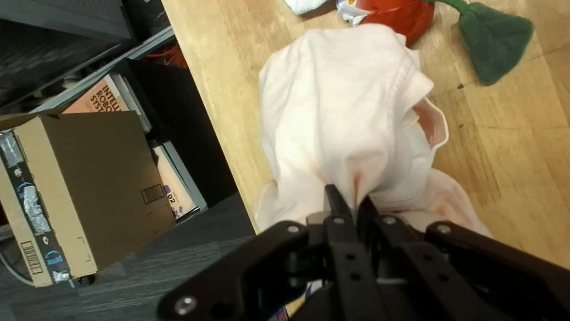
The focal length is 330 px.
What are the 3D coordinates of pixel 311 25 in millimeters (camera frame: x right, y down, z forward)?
(30, -163, 389)

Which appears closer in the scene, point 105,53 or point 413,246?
point 413,246

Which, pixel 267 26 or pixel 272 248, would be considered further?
pixel 267 26

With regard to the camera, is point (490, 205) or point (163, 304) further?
point (490, 205)

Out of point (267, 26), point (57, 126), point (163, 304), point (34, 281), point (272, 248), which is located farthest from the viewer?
point (34, 281)

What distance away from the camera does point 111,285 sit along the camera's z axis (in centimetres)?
176.5

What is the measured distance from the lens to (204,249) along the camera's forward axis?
61.09 inches

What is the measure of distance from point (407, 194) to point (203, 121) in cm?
104.3

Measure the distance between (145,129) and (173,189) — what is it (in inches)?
7.30

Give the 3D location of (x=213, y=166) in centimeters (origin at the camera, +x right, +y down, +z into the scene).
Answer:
(-22.8, 1.2, 103.3)

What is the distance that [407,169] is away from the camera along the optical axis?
6.24 inches

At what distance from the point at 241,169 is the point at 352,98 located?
1.035 ft

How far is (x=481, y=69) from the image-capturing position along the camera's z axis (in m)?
0.331

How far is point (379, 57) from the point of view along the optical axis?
16.2 centimetres

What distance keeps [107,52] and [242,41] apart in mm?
1191

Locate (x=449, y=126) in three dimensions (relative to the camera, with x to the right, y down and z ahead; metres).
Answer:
(0.180, -0.040, 0.361)

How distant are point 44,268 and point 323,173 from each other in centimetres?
77.5

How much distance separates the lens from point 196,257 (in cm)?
157.7

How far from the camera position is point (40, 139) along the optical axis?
62.9 cm

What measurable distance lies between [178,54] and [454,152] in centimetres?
126.1

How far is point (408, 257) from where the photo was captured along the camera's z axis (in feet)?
0.320

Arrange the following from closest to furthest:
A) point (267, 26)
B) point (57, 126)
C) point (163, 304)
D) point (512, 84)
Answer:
point (163, 304) → point (512, 84) → point (267, 26) → point (57, 126)

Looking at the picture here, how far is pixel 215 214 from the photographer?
1.492 m
